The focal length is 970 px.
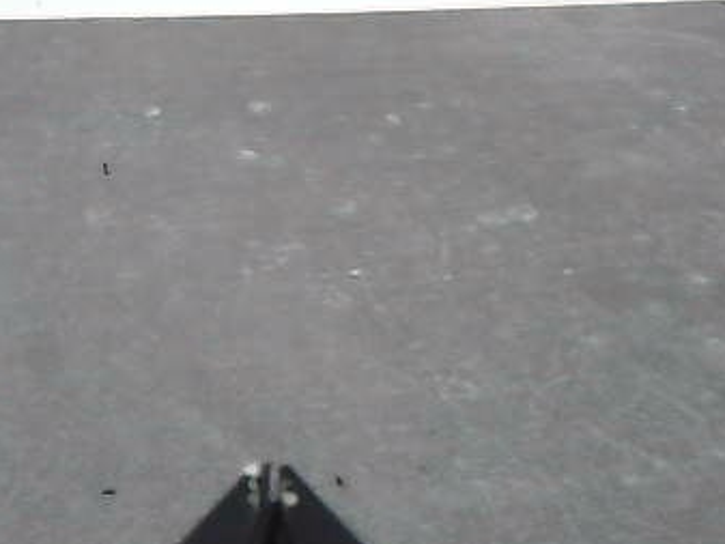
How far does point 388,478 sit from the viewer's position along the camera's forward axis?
31.8cm

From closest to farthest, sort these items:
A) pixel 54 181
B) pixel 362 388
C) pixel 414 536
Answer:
pixel 414 536 → pixel 362 388 → pixel 54 181

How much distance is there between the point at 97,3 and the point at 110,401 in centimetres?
47.3

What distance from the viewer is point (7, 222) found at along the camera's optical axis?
0.448 metres

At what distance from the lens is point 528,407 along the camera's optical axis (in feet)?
1.169

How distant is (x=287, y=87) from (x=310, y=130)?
7.2 centimetres

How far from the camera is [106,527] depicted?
11.34 inches

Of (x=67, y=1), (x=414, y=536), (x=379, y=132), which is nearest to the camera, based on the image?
(x=414, y=536)

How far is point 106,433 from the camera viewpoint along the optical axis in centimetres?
32.5

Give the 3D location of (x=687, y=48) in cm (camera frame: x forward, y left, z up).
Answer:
(73.8, -23.2, 16.1)

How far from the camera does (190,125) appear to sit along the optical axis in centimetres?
56.5

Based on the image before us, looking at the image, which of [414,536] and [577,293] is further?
[577,293]

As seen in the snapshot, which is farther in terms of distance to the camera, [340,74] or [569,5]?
[569,5]

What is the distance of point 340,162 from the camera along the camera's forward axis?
1.757 feet

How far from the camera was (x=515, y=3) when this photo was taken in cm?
80.3

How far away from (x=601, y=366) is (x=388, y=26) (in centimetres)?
43.9

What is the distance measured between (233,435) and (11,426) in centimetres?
7.6

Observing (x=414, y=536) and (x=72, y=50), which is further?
(x=72, y=50)

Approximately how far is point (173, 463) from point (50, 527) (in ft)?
0.150

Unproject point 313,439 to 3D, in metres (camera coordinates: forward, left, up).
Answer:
(0.331, 0.017, -0.057)

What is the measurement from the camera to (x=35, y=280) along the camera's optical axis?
15.98 inches

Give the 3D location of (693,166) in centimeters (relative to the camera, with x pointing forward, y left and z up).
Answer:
(55.7, -17.9, 5.7)

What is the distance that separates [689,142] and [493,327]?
9.71 inches
